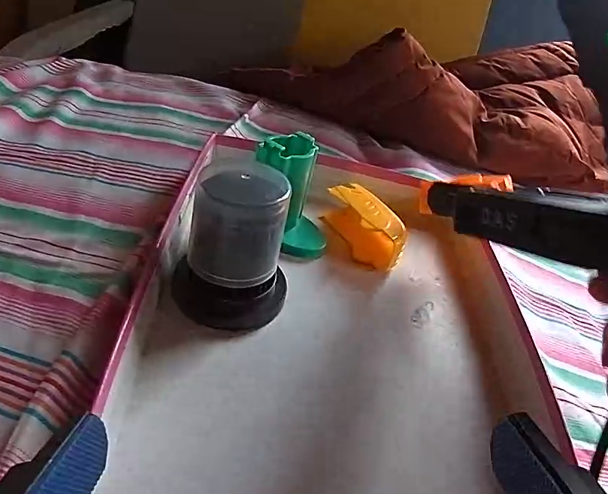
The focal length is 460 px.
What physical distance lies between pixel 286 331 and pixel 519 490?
147 millimetres

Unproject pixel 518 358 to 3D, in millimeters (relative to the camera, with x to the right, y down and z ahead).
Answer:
(112, 56, 218)

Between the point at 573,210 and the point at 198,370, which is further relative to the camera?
the point at 198,370

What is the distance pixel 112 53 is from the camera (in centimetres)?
92.7

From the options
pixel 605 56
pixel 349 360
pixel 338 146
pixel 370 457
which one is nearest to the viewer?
pixel 605 56

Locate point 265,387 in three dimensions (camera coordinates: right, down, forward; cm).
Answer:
(-1.7, 6.0, 19.3)

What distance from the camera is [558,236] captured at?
0.133m

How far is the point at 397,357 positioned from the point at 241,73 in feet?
1.281

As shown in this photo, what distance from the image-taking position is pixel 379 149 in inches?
17.00

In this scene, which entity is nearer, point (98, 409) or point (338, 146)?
point (98, 409)

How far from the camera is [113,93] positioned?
1.363 feet

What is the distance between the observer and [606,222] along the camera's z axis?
0.389 feet

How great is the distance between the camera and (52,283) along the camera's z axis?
8.45 inches

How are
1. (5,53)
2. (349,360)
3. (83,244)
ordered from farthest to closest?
1. (5,53)
2. (83,244)
3. (349,360)

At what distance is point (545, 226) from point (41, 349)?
0.692 ft

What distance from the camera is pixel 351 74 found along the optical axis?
0.423 metres

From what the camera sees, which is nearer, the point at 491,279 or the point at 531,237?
the point at 531,237

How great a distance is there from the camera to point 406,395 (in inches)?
8.12

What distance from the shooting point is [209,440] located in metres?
0.166

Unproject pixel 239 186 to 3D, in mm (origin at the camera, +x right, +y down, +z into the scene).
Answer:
(-28, -26, 199)

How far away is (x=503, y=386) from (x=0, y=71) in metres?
0.553

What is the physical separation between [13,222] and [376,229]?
0.221 m
